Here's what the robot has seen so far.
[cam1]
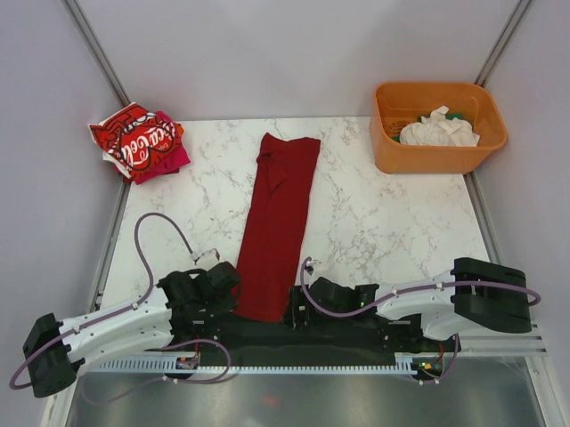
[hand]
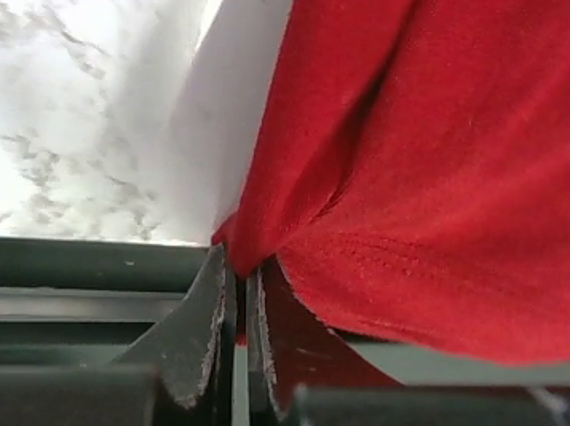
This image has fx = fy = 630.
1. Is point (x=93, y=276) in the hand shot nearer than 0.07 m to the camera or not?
nope
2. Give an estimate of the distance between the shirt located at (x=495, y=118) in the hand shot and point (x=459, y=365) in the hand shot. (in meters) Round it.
0.10 m
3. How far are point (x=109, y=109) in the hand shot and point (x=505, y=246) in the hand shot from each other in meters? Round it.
0.11 m
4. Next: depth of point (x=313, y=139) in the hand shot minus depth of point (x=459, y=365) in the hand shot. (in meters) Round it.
-0.08 m
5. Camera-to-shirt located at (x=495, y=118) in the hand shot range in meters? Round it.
0.15 m
